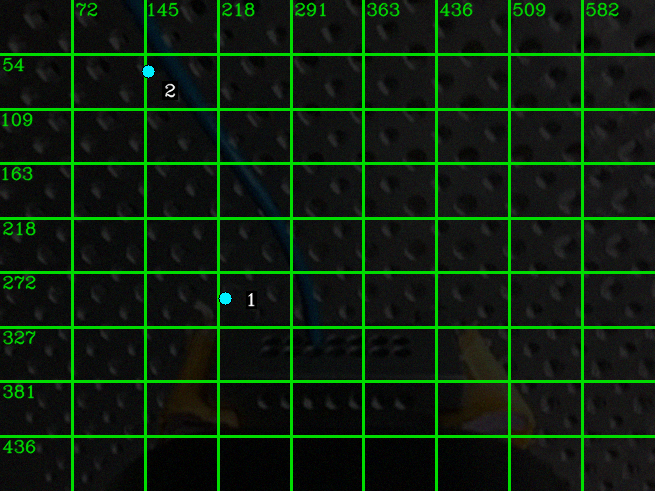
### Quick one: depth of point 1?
around 31.3 centimeters

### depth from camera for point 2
around 27.2 centimeters

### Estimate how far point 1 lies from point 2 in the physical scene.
around 10.2 centimeters

